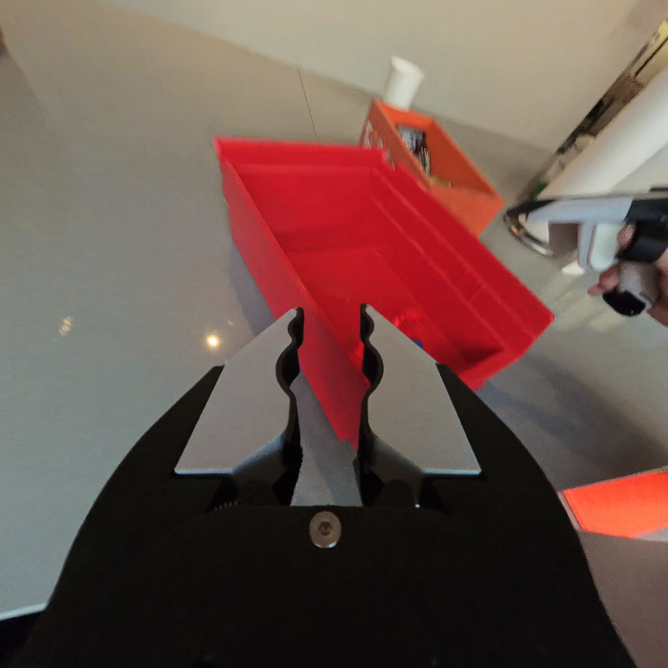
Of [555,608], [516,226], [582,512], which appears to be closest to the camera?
[555,608]

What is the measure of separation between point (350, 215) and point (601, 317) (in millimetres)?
468

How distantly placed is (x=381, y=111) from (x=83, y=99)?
44.1cm

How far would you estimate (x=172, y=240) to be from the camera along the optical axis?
1.019ft

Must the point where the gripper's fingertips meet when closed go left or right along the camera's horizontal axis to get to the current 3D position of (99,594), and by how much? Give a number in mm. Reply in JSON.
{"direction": "left", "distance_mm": 38}

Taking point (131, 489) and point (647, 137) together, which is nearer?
point (131, 489)

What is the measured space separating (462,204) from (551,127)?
307.7cm

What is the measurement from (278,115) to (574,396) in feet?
2.300

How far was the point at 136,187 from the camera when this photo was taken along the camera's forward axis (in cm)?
34.0

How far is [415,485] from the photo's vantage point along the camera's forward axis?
6.4cm

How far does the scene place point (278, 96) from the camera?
0.620 m

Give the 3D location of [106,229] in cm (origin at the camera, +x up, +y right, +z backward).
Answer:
(10.9, -23.8, -29.4)

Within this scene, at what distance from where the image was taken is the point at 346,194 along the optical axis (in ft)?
1.216

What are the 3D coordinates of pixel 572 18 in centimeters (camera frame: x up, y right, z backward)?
(204.7, 155.0, -182.1)

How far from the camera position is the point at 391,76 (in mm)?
655

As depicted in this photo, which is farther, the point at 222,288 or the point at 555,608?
the point at 222,288

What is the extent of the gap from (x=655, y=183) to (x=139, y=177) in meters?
0.732

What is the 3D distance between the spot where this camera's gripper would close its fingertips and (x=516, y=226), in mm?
603

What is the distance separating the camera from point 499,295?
0.277 metres

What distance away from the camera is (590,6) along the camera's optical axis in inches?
70.37

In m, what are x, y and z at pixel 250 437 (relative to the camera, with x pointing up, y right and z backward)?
(-0.026, -0.021, -0.071)

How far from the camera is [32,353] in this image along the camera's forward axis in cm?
21.2

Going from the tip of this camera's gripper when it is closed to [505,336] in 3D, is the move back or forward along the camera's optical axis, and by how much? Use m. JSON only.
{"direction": "forward", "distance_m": 0.128}

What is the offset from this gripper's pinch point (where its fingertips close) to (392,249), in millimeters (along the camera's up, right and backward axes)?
(99, 79, -221)

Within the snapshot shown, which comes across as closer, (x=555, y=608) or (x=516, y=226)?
(x=555, y=608)

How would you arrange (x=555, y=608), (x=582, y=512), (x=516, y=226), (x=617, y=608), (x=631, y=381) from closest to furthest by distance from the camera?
(x=555, y=608), (x=617, y=608), (x=631, y=381), (x=516, y=226), (x=582, y=512)
